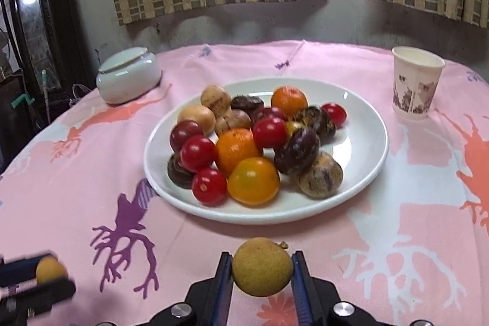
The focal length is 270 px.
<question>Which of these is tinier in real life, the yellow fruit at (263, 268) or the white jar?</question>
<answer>yellow fruit</answer>
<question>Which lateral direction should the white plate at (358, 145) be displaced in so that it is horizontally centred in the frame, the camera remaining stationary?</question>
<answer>left</answer>
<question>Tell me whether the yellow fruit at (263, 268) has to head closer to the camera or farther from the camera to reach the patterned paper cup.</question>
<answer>farther</answer>
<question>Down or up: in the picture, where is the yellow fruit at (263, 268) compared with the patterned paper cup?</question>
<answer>down</answer>
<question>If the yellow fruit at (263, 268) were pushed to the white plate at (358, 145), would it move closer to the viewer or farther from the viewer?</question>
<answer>farther</answer>
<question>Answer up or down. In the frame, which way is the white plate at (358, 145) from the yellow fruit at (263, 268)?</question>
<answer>up</answer>
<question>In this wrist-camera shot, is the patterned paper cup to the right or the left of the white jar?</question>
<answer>right</answer>
